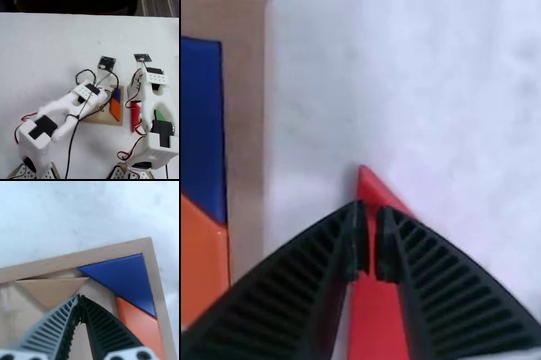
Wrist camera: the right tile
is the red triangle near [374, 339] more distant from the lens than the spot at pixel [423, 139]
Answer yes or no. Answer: yes
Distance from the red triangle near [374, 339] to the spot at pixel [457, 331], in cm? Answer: 6.8 cm
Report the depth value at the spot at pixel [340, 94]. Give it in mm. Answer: 126 mm
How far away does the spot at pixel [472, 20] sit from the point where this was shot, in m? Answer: 0.113 m
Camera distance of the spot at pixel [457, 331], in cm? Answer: 8.8 cm
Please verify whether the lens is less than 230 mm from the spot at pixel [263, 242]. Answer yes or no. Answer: yes
